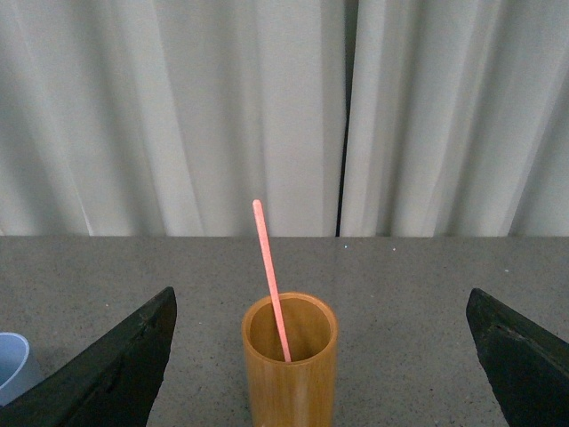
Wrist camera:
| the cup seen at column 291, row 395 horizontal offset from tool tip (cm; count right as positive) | -0.4 |
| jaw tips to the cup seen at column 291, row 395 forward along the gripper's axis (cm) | 9.1 |
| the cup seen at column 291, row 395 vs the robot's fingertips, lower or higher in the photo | lower |
